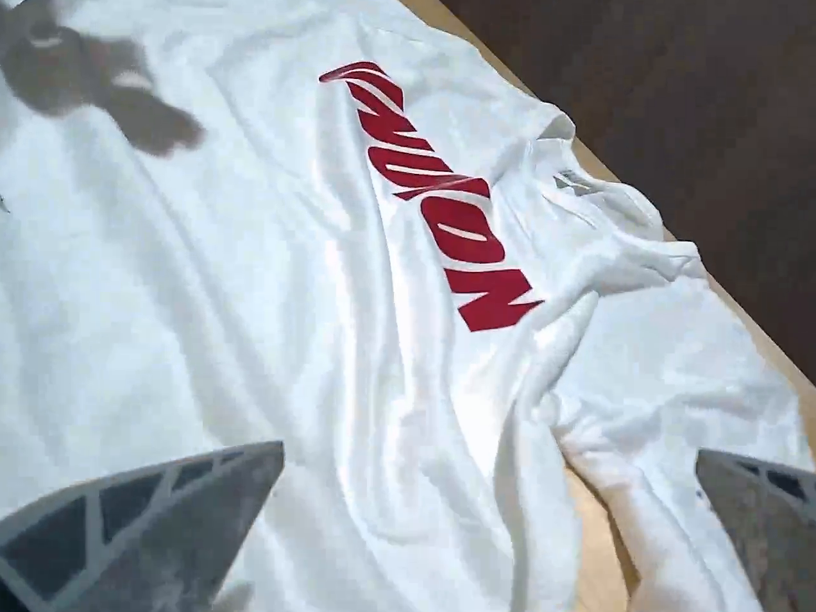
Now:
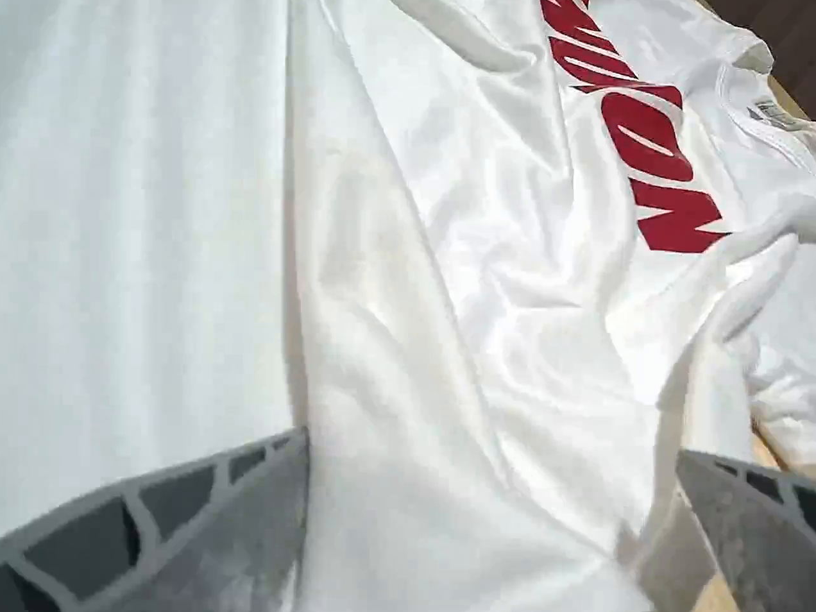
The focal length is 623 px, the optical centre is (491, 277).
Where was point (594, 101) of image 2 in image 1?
[413, 204]
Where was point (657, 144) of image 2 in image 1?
[472, 233]
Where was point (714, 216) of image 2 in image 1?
[525, 288]
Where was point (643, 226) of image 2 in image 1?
[463, 312]
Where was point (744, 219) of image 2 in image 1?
[550, 286]
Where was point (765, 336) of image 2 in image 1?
[570, 387]
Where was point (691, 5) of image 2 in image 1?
[498, 84]
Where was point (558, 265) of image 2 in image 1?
[392, 364]
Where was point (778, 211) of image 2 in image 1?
[577, 275]
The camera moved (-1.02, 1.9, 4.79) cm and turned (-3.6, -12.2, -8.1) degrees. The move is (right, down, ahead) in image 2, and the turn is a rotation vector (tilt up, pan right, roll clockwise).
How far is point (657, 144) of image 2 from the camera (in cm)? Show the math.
Match in image 1: (472, 233)
Lens distortion: small
With the camera's turn undone = (472, 233) rotated by (3.6, 12.2, 8.1) degrees = (615, 200)
Shift in y = 200 - 144 = 56 px
Pixels from centre = 200 - 277 = -77 px
Depth = (focal length · move down - pixels from centre · move ahead) / shift = (623 · 1.9 - (-77) · 4.79) / 56 = (1183.7 - (-368.83)) / 56 = 1552.53 / 56 = 27.7 cm
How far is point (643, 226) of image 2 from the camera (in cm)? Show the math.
Match in image 1: (463, 312)
Lens distortion: small
With the camera's turn undone = (463, 312) rotated by (3.6, 12.2, 8.1) degrees = (594, 278)
Shift in y = 278 - 226 = 52 px
Pixels from centre = 278 - 277 = 1 px
Depth = (focal length · move down - pixels from centre · move ahead) / shift = (623 · 1.9 - 1 · 4.79) / 52 = (1183.7 - 4.79) / 52 = 1178.91 / 52 = 22.7 cm
